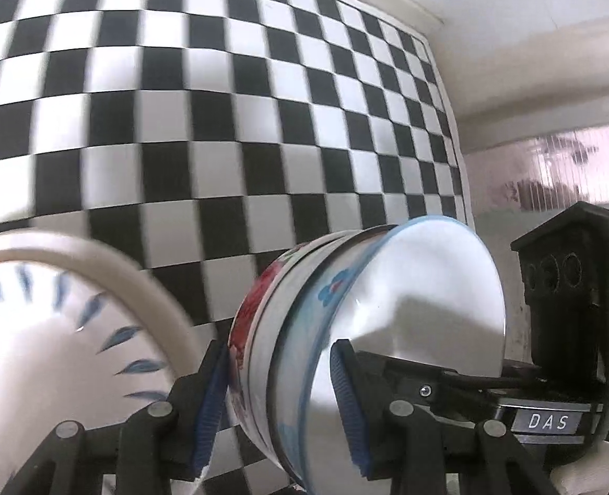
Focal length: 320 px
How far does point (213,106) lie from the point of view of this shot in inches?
7.9in

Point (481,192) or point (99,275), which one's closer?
point (99,275)

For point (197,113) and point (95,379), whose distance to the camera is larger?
point (197,113)

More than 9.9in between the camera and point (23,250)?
no

